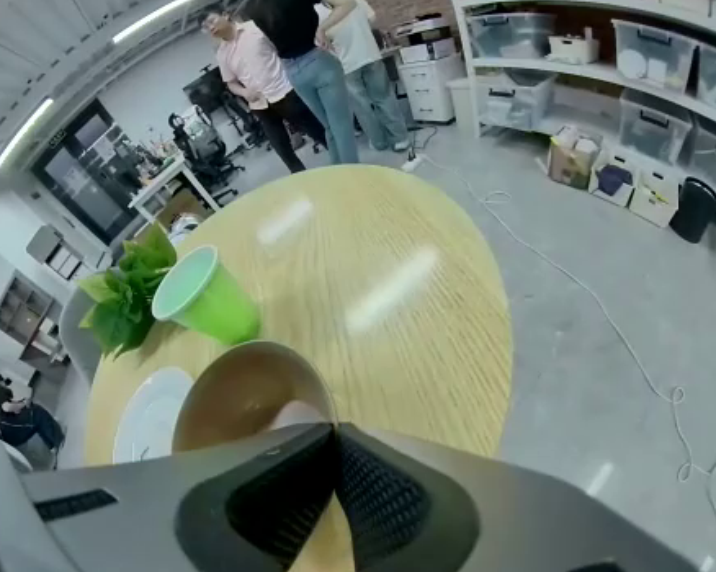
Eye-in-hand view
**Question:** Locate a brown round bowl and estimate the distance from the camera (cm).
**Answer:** (247, 396), 12.6 centimetres

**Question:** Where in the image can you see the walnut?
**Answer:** not in frame

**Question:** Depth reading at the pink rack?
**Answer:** can't see any pink rack

